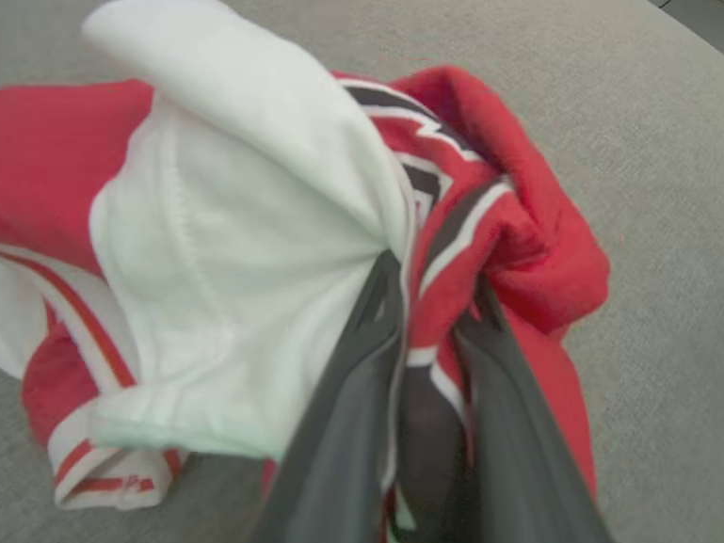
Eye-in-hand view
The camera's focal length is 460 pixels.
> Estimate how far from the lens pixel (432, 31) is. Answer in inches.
12.2 inches.
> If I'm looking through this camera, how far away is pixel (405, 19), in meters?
0.310 meters.
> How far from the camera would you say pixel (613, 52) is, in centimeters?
36.4 centimeters.
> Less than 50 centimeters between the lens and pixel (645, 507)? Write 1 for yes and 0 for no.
1
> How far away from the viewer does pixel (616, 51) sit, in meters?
0.368 meters.
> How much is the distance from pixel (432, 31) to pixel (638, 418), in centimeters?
27.2 centimeters.
